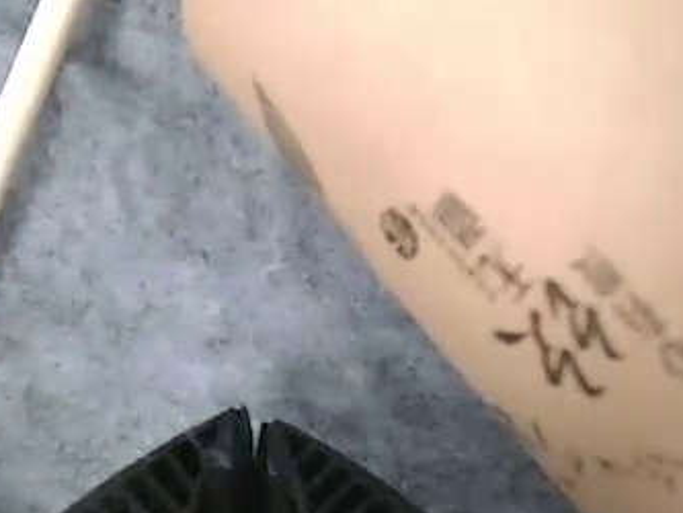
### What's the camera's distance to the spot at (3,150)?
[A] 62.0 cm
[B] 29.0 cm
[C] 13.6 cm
[C] 13.6 cm

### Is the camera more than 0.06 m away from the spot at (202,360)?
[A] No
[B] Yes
[B] Yes

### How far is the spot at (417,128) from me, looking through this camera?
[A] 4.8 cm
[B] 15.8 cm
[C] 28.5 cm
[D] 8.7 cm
[D] 8.7 cm

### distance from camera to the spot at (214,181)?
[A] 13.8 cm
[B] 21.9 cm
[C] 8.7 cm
[A] 13.8 cm

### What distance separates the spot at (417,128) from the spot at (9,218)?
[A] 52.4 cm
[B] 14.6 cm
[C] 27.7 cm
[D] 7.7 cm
[D] 7.7 cm

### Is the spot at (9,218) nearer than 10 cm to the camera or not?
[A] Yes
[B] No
[B] No

